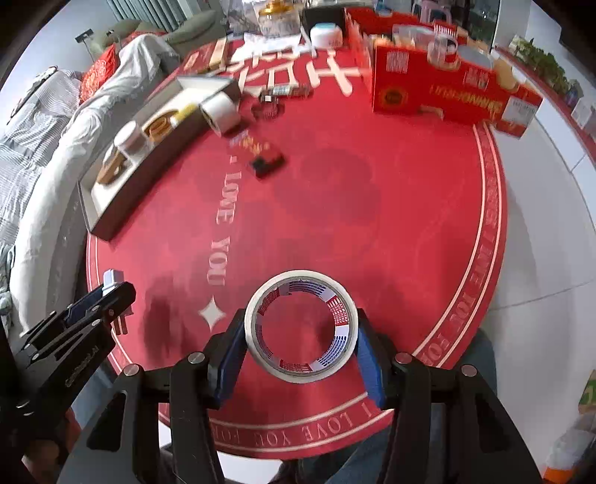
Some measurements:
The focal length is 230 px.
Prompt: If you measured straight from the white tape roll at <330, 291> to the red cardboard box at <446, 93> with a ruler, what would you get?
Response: 25.6 centimeters

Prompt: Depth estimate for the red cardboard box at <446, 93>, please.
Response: 17.0 centimeters

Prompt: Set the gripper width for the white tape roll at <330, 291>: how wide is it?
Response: 4.9 centimeters

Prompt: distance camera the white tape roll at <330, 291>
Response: 10.7 centimeters

